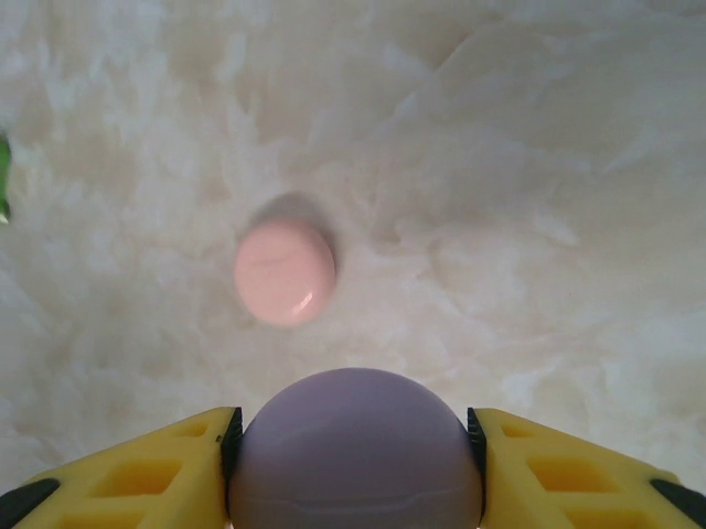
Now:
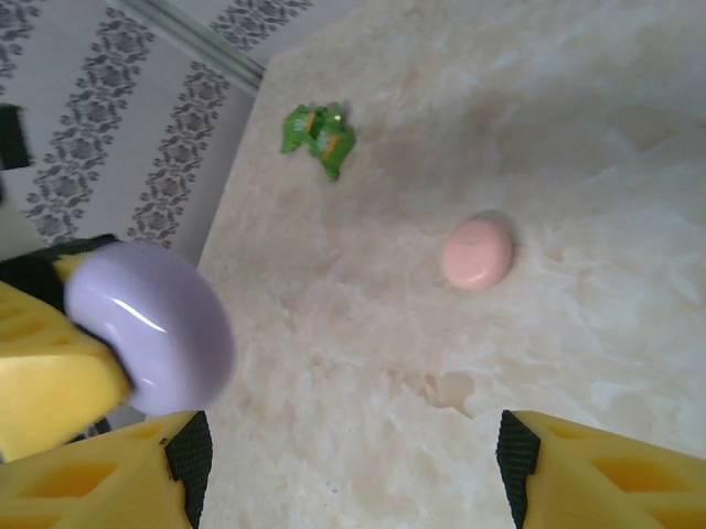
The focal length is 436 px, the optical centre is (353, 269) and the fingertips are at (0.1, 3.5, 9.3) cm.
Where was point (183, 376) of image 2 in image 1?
out of view
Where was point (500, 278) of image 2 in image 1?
[329, 289]
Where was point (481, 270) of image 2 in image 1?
[305, 293]
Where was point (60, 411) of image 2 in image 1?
out of view
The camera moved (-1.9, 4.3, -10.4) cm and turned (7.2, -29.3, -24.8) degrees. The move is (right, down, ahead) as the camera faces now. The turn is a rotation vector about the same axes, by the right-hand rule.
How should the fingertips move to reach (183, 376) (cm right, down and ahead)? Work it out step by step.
Same point in image 1: out of view, so can't triangulate
Estimated depth ≈ 10.1 cm
Right of the camera = (x - centre x) × depth / focal length = (183 - 353) × 10.1 / 436 = -3.9 cm
Down from the camera = (y - centre y) × depth / focal length = (376 - 269) × 10.1 / 436 = 2.5 cm
From the fingertips = (right, down, depth) - fingertips = (-3.9, 2.5, 10.1) - (0.1, 3.5, 9.3) = (-4.0, -1.0, 0.8) cm
Would closing now pinch that exact spot? maybe
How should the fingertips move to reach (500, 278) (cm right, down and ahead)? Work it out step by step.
Same point in image 1: (329, 289)
Lens distortion: small
Without the rotation = (329, 289) rotated by (-7.2, 29.3, 24.8) degrees = (540, 388)
Shift in y = 388 - 278 = 110 px
Pixels from centre = 388 - 269 = 119 px
Depth = (focal length × move down - pixels from centre × move ahead) / shift = (436 × 4.3 - 119 × (-10.4)) / 110 = (1874.8 - (-1237.6)) / 110 = 3112.4 / 110 = 28.3 cm
Right of the camera = (x - centre x) × depth / focal length = (500 - 353) × 28.3 / 436 = 9.5 cm
Down from the camera = (y - centre y) × depth / focal length = (278 - 269) × 28.3 / 436 = 0.6 cm
From the fingertips = (right, down, depth) - fingertips = (9.5, 0.6, 28.3) - (0.1, 3.5, 9.3) = (9.4, -2.9, 19.0) cm
Would closing now pinch that exact spot? no
